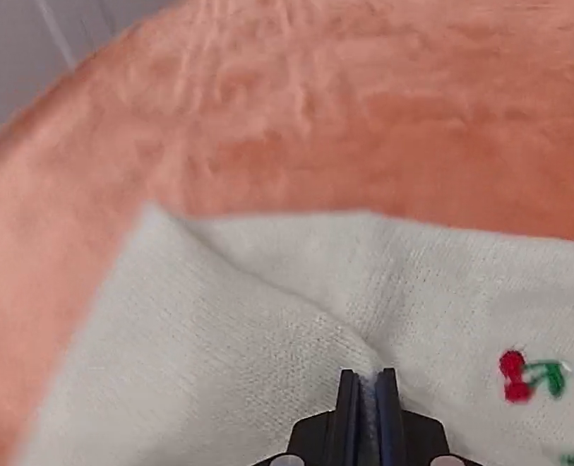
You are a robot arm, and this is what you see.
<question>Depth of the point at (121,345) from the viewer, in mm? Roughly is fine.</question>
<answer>142</answer>
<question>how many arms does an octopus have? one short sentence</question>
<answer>An octopus has eight arms.</answer>
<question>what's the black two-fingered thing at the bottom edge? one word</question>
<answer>Gripper</answer>
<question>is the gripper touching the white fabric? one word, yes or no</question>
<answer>Yes</answer>
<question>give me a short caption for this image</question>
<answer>Black gripper pinching light embroidered cloth</answer>
